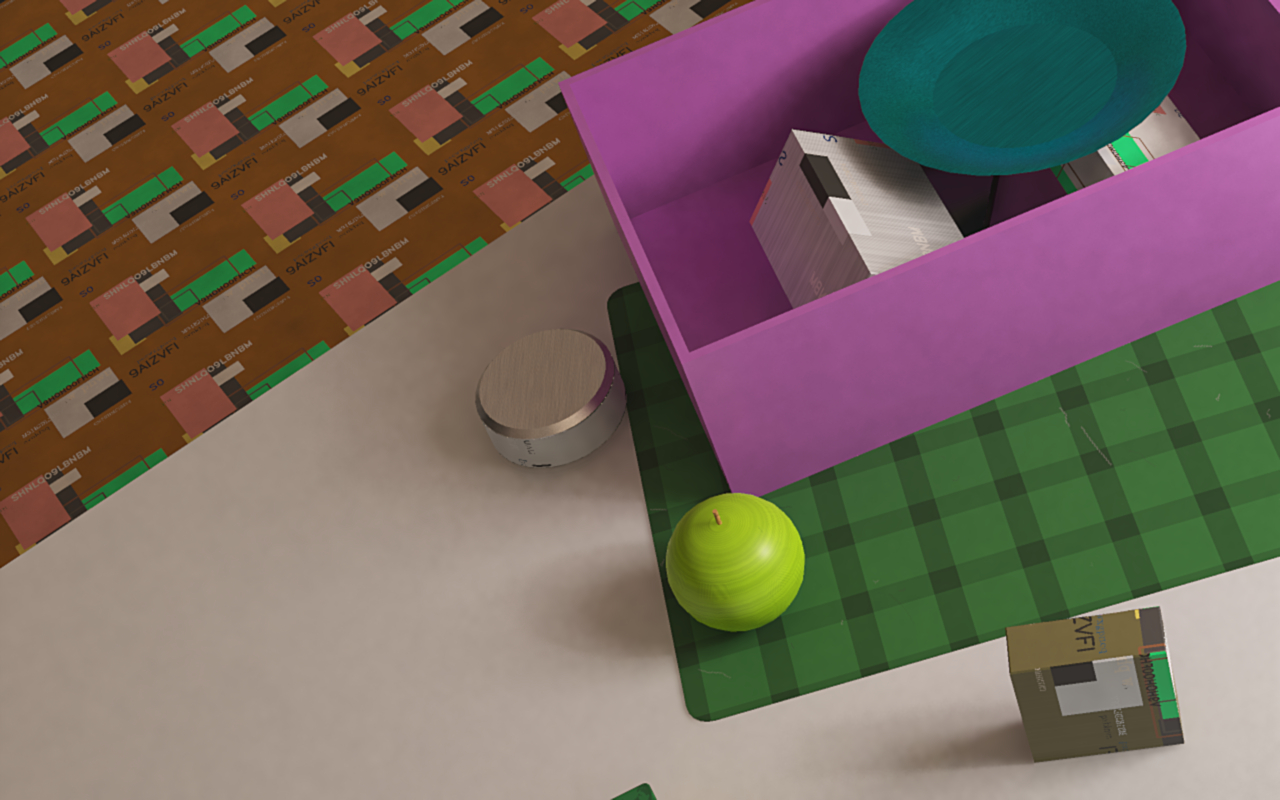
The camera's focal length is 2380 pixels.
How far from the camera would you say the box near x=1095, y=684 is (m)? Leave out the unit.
1.1

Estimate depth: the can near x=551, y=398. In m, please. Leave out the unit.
1.4

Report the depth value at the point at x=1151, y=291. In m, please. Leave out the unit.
1.3

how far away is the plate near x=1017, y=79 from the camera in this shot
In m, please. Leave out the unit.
1.4

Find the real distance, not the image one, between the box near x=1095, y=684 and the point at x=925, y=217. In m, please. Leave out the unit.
0.3

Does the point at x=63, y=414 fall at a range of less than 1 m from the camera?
No.

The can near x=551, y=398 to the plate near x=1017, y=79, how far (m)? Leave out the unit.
0.3

